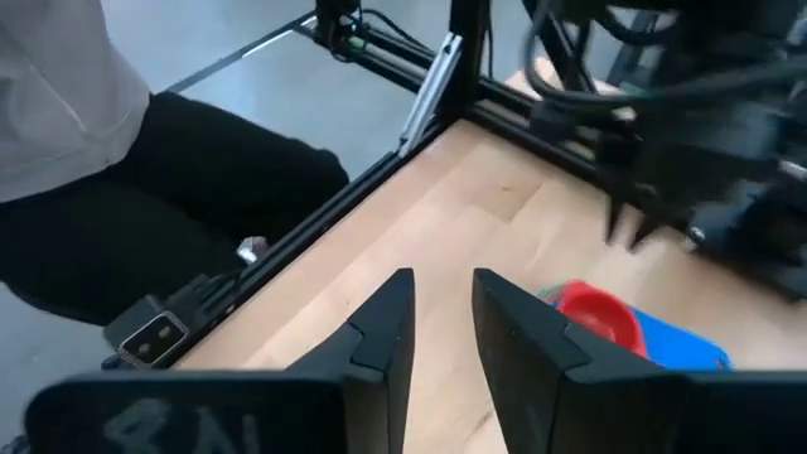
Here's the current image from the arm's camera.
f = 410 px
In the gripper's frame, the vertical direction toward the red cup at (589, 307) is down.
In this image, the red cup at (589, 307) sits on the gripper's right.
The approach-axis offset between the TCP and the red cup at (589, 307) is 18.0cm.
